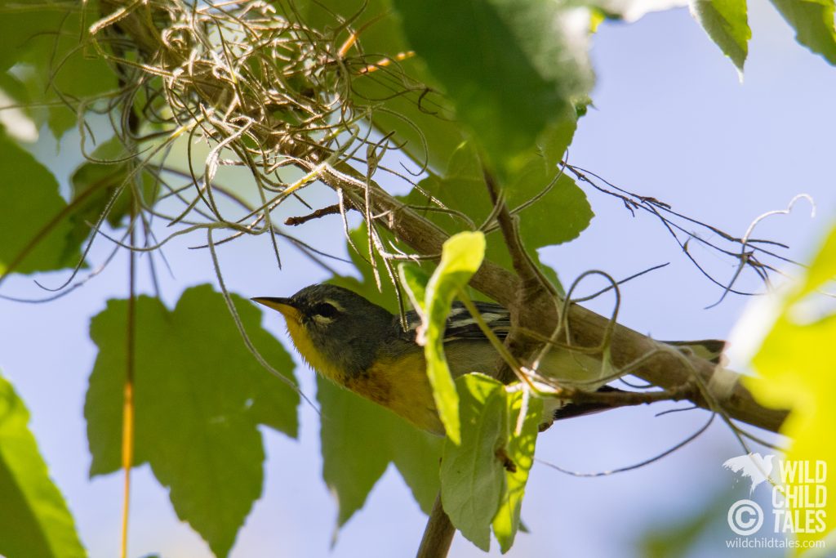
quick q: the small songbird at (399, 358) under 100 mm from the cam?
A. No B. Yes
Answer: A
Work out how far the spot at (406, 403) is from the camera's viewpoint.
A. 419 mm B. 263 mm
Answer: B
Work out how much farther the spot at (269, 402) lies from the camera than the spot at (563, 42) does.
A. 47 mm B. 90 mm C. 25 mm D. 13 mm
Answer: B
